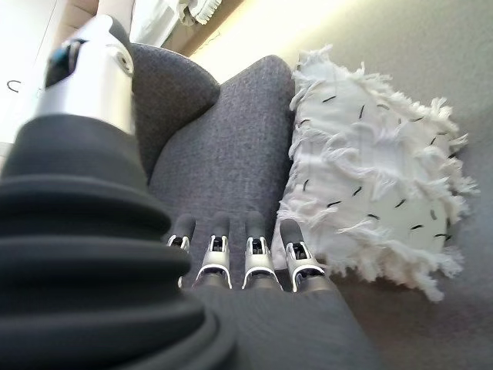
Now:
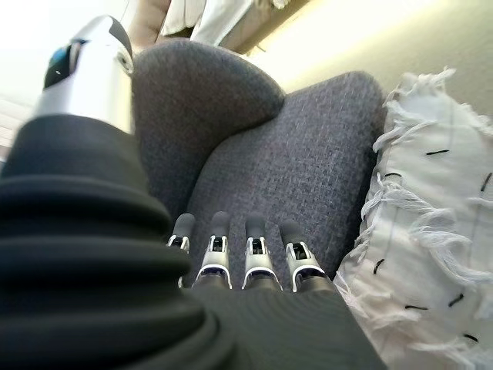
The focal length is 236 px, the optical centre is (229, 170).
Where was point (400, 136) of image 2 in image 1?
[305, 93]
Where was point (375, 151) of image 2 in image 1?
[292, 110]
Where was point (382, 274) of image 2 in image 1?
[308, 189]
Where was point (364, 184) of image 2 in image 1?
[289, 138]
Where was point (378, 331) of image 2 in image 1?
[313, 229]
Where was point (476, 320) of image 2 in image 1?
[372, 201]
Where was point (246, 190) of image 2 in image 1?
[200, 166]
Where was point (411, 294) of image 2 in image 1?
[329, 195]
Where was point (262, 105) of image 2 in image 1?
[202, 93]
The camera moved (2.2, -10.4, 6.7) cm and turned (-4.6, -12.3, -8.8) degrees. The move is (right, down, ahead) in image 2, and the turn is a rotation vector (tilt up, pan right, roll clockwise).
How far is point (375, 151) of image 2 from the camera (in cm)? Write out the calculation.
Same point in image 1: (292, 110)
Lens distortion: small
With the camera's turn undone = (292, 110) rotated by (4.6, 12.3, 8.8) degrees = (364, 99)
Shift in y = 99 - 151 = -52 px
Pixels from centre = 99 - 170 = -71 px
Depth = (focal length * move down - pixels from centre * move ahead) / shift = (236 * (-10.4) - (-71) * 6.7) / (-52) = (-2454.4 - (-475.7)) / (-52) = -1978.7 / (-52) = 38.1 cm
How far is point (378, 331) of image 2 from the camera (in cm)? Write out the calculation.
Same point in image 1: (313, 229)
Lens distortion: small
With the camera's turn undone = (313, 229) rotated by (4.6, 12.3, 8.8) degrees = (363, 231)
Shift in y = 231 - 331 = -100 px
Pixels from centre = 231 - 170 = 61 px
Depth = (focal length * move down - pixels from centre * move ahead) / shift = (236 * (-10.4) - 61 * 6.7) / (-100) = (-2454.4 - 408.7) / (-100) = -2863.1 / (-100) = 28.6 cm
